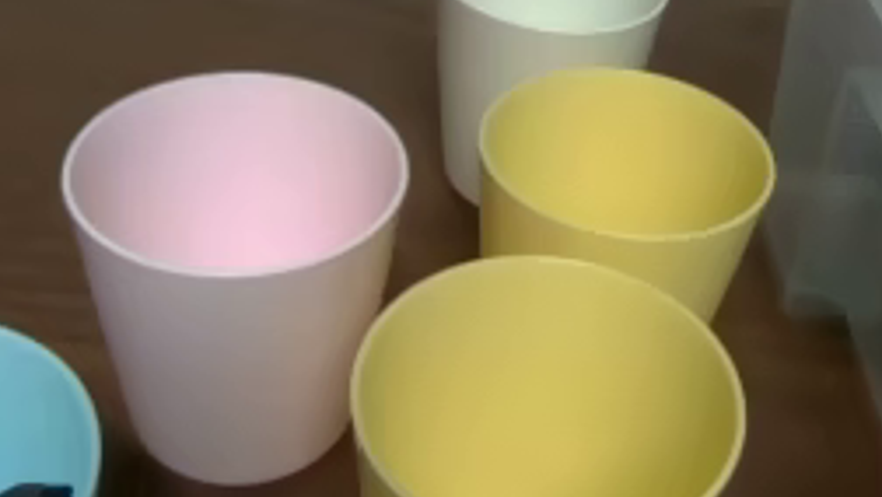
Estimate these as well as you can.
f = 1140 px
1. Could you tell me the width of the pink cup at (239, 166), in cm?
about 6.7 cm
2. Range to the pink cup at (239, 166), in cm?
about 29.5 cm
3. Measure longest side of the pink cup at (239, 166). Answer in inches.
about 4.0 in
